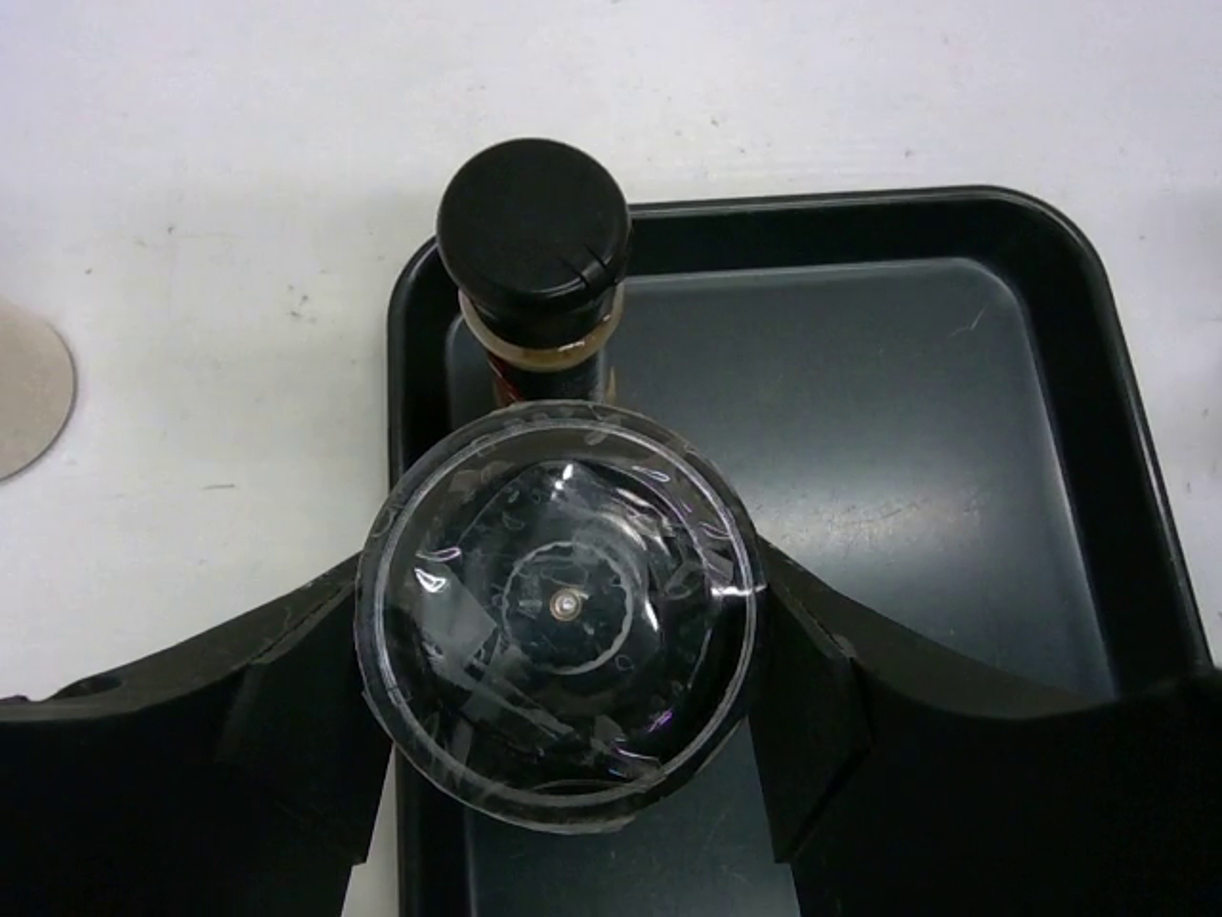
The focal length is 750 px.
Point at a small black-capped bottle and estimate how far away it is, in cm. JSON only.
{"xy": [531, 218], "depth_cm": 15.6}
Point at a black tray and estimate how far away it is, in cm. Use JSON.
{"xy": [898, 367], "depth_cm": 26.5}
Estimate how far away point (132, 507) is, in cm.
24.6
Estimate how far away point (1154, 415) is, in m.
0.264
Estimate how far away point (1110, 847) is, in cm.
4.4
